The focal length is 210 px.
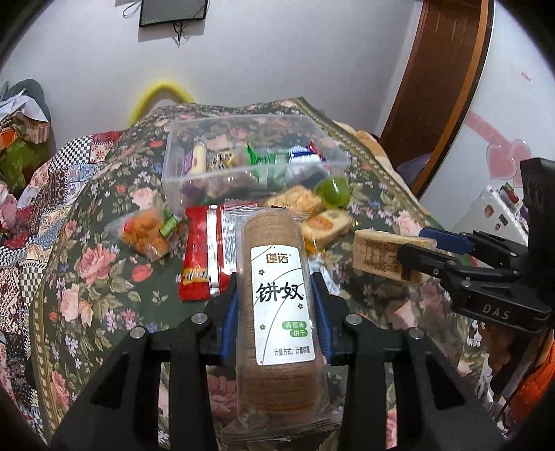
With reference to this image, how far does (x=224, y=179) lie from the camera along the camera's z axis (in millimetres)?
240

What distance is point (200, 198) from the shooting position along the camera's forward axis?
0.825 ft

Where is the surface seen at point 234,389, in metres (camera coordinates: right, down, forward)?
(-0.036, 0.137, 0.135)

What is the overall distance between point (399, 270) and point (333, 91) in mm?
1864

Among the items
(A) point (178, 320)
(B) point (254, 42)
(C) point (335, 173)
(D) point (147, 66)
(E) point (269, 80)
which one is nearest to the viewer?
(A) point (178, 320)

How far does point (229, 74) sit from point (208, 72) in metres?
0.15

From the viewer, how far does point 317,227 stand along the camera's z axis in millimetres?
235

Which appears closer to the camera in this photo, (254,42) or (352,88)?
(254,42)

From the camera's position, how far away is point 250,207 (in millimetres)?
240

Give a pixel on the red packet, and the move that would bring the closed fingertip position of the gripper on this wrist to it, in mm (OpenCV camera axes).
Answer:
(199, 250), offset (-80, -8, 78)

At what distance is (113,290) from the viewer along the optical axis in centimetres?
18.1

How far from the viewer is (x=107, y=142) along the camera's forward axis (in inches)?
23.46

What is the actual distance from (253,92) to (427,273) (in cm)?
157.4

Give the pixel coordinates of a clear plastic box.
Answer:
[250,156]

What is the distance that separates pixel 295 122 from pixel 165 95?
3.925 feet

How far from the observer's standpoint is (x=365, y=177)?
385mm

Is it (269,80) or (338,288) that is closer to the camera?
(338,288)

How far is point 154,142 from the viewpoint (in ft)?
1.18

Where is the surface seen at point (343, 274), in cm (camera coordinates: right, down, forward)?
(7.4, 5.8, 23.1)
